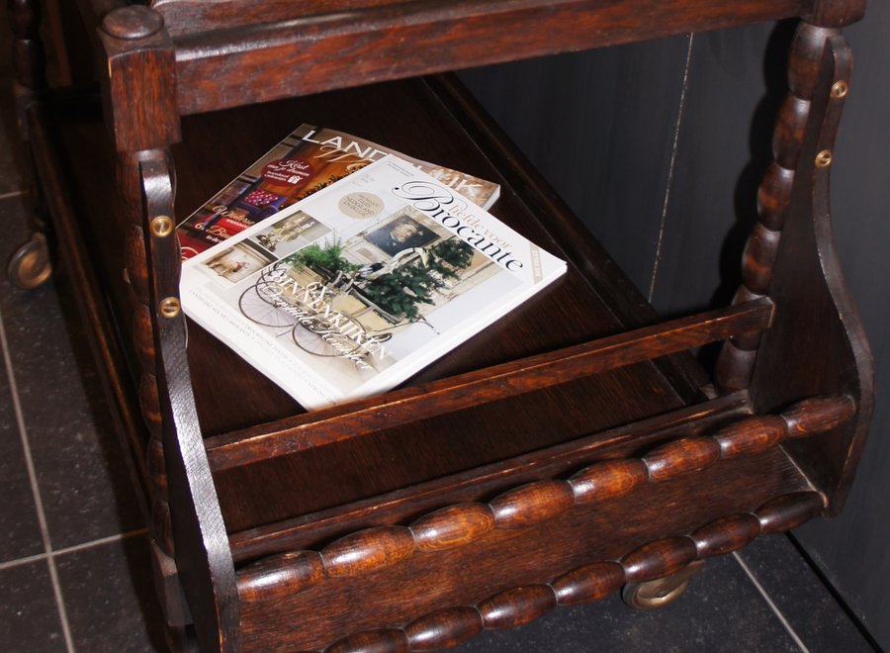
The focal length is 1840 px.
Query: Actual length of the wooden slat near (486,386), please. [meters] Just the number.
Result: 0.39
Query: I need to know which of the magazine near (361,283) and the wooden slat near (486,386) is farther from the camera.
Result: magazine
